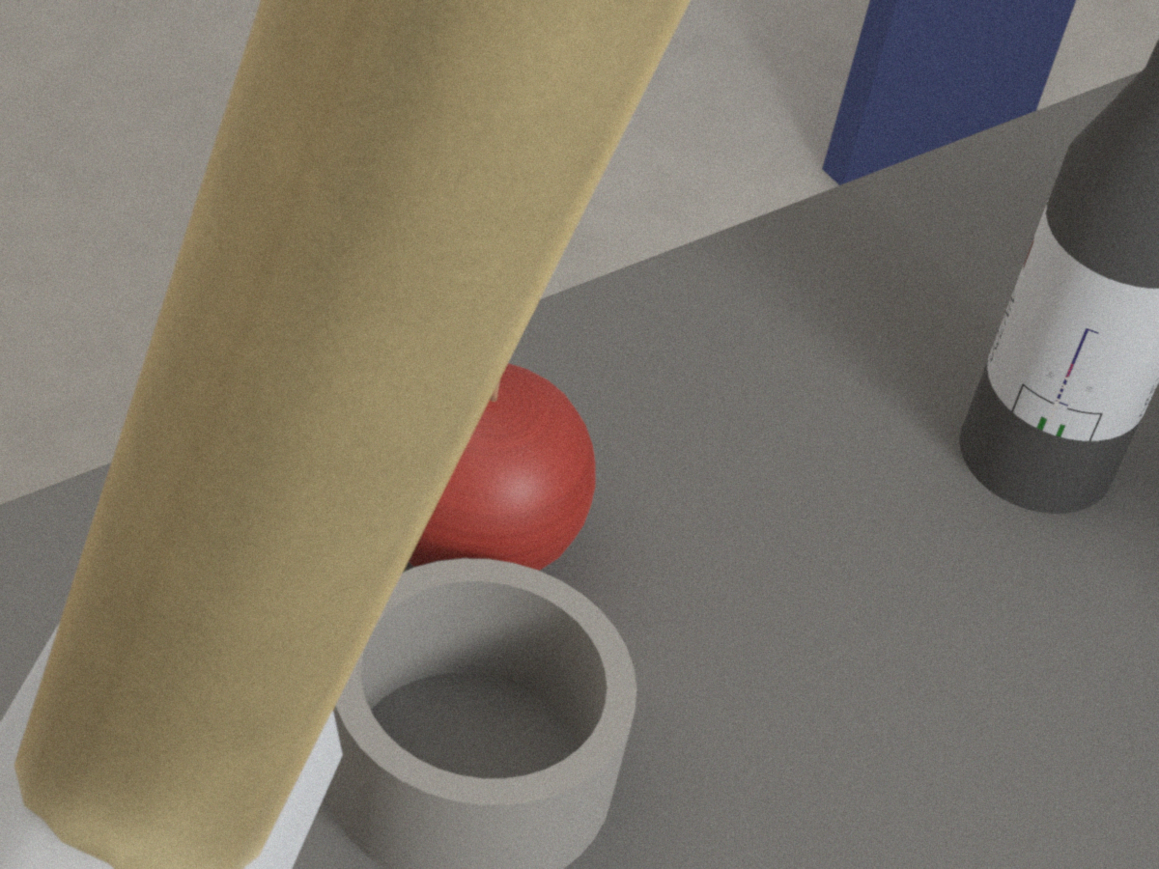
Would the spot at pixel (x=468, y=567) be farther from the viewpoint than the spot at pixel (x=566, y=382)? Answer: no
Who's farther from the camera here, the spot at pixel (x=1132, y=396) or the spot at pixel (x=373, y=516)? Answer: the spot at pixel (x=1132, y=396)
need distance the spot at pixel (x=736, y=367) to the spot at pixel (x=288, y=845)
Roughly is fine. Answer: 39 cm
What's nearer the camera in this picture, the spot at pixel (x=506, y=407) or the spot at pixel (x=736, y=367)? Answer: the spot at pixel (x=506, y=407)
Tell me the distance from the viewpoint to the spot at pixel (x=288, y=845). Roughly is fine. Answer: 54 cm
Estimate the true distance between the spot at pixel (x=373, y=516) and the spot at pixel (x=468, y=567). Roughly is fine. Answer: 33 cm
